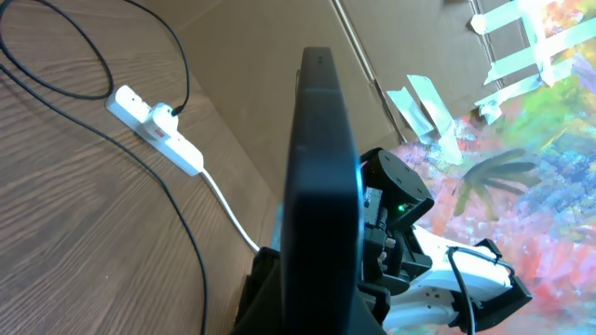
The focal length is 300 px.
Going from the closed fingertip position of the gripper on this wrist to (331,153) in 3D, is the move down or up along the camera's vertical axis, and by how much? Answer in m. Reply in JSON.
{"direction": "up", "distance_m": 0.037}

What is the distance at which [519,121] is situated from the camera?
90.8 cm

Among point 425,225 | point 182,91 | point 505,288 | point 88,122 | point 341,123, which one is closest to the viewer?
point 341,123

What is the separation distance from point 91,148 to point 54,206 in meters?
0.11

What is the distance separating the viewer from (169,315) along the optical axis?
407mm

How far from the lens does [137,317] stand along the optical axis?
0.36 meters

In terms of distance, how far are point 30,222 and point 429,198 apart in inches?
15.43

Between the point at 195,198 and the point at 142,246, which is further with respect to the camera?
the point at 195,198

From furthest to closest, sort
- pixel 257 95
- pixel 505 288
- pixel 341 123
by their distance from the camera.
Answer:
pixel 257 95, pixel 505 288, pixel 341 123

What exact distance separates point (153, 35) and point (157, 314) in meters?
0.66

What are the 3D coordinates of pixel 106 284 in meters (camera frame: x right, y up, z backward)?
(-0.225, -0.136, -0.350)

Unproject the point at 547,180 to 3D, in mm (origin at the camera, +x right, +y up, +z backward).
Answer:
(818, -40, -986)

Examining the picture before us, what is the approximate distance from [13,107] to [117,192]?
15.1 centimetres

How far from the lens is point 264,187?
3.103 ft

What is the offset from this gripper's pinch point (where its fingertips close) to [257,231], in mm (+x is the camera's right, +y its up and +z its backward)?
(-104, -126, -671)

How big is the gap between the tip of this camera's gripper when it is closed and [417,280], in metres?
0.29

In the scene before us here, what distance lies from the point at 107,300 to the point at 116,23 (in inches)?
21.95

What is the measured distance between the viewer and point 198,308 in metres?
0.46

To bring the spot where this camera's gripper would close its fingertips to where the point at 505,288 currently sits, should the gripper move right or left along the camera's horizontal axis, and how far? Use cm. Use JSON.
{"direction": "right", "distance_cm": 27.8}

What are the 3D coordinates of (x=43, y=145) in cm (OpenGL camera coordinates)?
(-30.6, 2.7, -35.8)

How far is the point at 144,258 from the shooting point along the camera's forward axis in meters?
0.42

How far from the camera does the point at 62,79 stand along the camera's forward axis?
1.415ft

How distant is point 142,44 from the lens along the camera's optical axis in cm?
68.4

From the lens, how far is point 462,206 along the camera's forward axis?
3.379ft

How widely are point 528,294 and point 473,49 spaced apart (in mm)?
669

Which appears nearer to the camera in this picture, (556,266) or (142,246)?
(142,246)

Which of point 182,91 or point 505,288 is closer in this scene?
point 505,288
